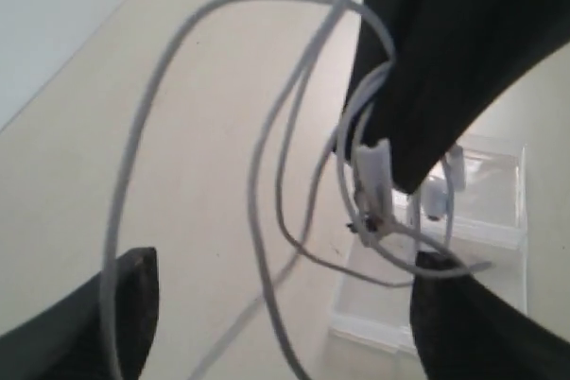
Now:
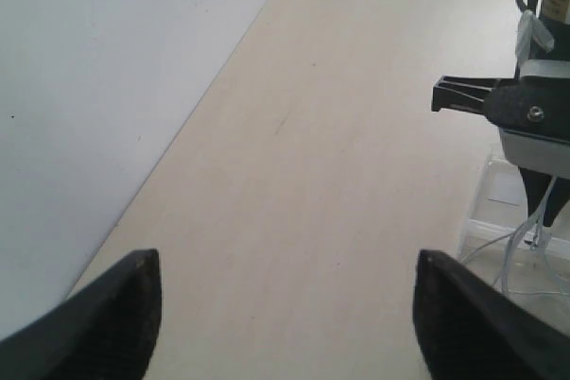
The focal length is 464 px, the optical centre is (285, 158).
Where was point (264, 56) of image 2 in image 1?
[139, 33]
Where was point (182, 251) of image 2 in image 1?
[14, 252]
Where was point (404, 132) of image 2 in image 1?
[296, 113]
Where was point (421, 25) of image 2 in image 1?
[312, 11]
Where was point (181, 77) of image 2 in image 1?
[29, 43]
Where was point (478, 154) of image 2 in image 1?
hidden
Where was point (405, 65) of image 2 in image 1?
[296, 48]
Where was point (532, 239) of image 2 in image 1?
[432, 217]
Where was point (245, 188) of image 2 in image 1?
[106, 173]
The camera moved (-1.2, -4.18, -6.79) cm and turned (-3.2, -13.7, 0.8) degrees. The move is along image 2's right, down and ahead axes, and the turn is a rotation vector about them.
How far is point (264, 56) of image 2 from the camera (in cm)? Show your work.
Match in image 1: (139, 33)
Lens distortion: small
Without the rotation = (139, 33) rotated by (3.2, 13.7, -0.8) degrees = (251, 12)
Shift in y = 12 - 56 = -44 px
Pixels from centre = 12 - 158 = -146 px
Depth = (focal length · move down - pixels from centre · move ahead) / shift = (464 · (-4.18) - (-146) · (-6.79)) / (-44) = (-1939.52 - 991.34) / (-44) = -2930.86 / (-44) = 66.6 cm
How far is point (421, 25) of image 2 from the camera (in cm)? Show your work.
Match in image 1: (312, 11)
Lens distortion: small
Without the rotation = (312, 11) rotated by (3.2, 13.7, -0.8) degrees = (426, -27)
Shift in y = -27 - 25 = -52 px
Pixels from centre = -27 - 158 = -185 px
Depth = (focal length · move down - pixels from centre · move ahead) / shift = (464 · (-4.18) - (-185) · (-6.79)) / (-52) = (-1939.52 - 1256.15) / (-52) = -3195.67 / (-52) = 61.5 cm
